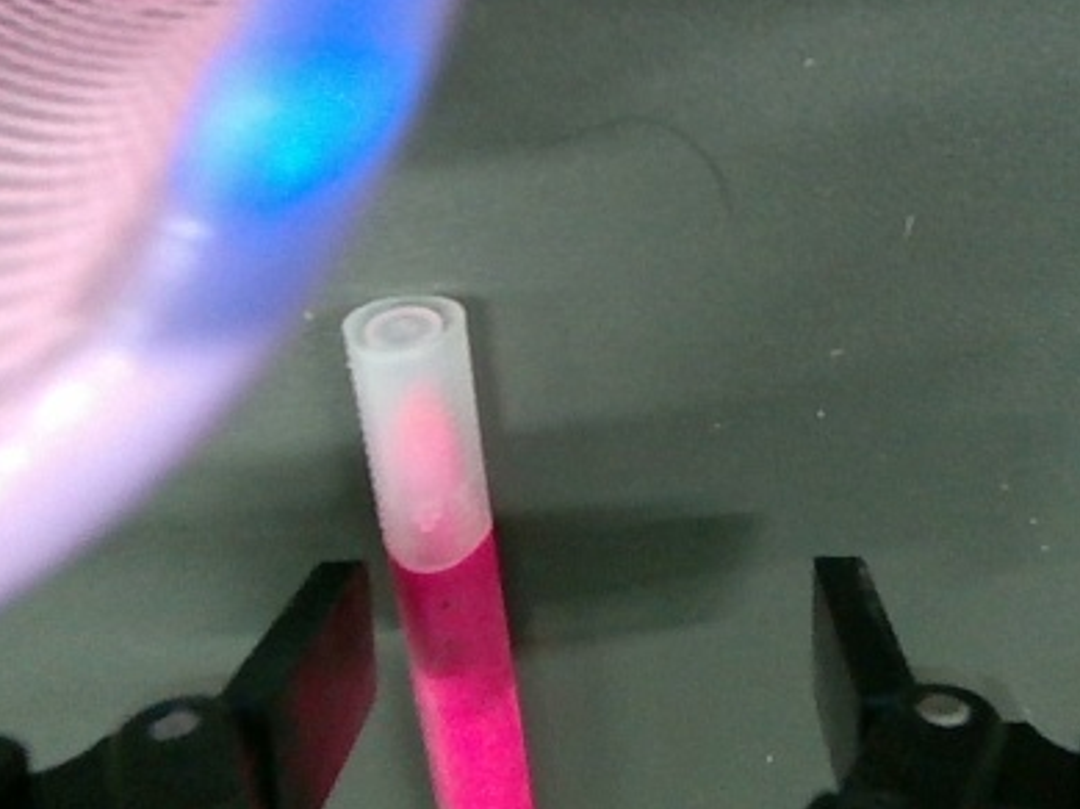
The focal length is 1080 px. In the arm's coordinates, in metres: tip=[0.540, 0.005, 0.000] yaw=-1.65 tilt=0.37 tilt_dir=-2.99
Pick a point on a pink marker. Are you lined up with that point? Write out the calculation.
Pink marker: at (441, 624)
Spot straight below the gripper: (593, 619)
Offset right in the image ≈ -0.022 m
Offset up in the image ≈ 0.011 m
Image right, in the arm's axes = (cos(yaw), sin(yaw)) = (cos(-1.65), sin(-1.65)) = (-0.079, -0.997)
Image up, in the arm's axes = (-sin(yaw), cos(yaw)) = (0.997, -0.079)
Move = offset right × image right + offset up × image up = -0.022 × (-0.079, -0.997) + 0.011 × (0.997, -0.079) = (0.013, 0.021) m
Target = tip + move = (0.540, 0.005) + (0.013, 0.021) = (0.553, 0.026) m
Length of the move = √(0.013² + 0.021²) = 0.025 m
Lined up (within 0.02 m)? 0.025 ≥ 0.02, so no
